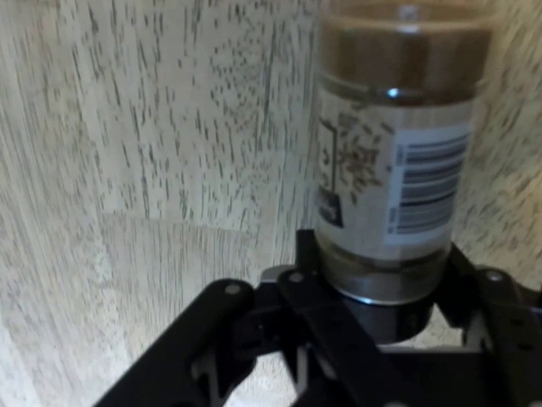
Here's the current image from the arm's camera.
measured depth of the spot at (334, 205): 0.12 m
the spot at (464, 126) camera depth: 0.10 m
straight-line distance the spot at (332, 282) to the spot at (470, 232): 0.08 m
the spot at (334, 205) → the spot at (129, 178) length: 0.09 m
